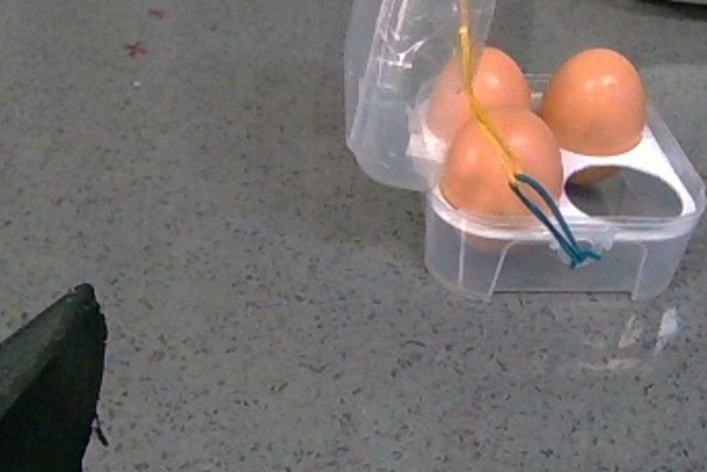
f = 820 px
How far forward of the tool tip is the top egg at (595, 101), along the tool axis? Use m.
0.200
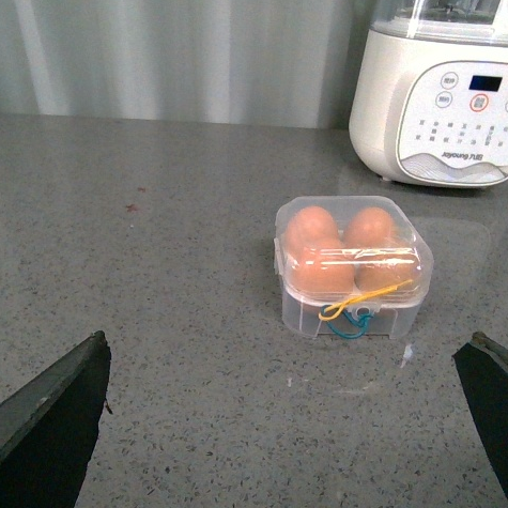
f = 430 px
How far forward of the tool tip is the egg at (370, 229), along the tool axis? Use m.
0.206
